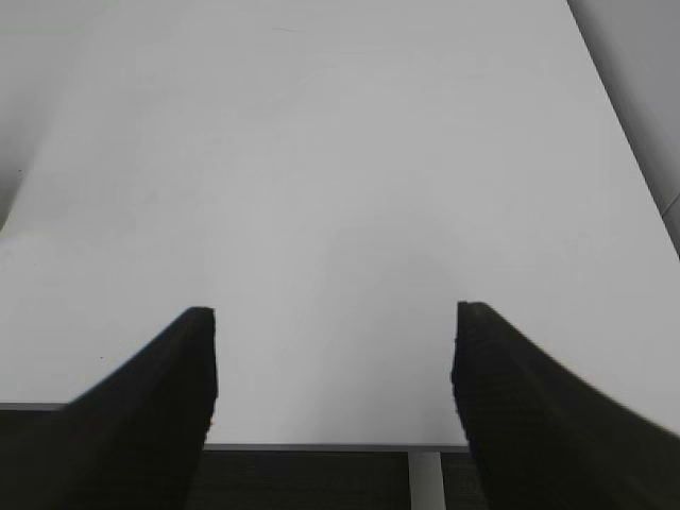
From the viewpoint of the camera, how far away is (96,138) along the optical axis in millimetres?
483

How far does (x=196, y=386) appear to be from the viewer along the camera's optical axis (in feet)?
0.342

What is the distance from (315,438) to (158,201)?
236mm

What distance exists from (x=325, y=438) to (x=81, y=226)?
0.854 ft

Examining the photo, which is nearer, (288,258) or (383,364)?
(383,364)

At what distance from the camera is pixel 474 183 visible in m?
0.460

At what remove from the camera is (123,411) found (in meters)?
0.077

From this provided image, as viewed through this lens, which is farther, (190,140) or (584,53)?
(584,53)

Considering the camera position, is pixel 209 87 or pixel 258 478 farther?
pixel 258 478

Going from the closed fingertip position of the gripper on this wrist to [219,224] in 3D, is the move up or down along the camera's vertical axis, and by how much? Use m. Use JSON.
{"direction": "up", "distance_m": 0.035}

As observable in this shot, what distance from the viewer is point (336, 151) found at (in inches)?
18.85

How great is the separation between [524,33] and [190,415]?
1.951 feet

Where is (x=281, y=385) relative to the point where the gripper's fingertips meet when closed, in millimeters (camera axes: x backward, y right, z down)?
(-233, -41, 76)

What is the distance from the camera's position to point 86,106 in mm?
507

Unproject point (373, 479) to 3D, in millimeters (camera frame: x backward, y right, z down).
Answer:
(-1016, 60, 473)

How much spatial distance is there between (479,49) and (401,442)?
1.386 ft

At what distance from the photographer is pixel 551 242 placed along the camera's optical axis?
1.394 feet

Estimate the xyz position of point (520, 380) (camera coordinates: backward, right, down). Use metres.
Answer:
(-0.086, 0.029, 0.024)

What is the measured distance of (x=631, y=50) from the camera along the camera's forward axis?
1.814 ft

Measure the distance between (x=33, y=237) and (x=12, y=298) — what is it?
55 mm

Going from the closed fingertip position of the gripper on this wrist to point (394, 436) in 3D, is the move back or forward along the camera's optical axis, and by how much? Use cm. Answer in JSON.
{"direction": "forward", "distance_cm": 21.6}

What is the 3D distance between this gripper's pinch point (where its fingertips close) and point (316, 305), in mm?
270

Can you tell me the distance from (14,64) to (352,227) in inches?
15.80

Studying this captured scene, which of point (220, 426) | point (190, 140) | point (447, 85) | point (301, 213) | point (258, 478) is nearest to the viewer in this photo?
point (220, 426)

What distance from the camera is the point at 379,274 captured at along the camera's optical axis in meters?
0.405

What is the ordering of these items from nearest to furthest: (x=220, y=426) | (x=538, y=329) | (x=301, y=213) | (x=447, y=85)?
(x=220, y=426)
(x=538, y=329)
(x=301, y=213)
(x=447, y=85)

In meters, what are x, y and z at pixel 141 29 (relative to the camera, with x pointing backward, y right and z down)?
(-0.579, -0.221, -0.228)
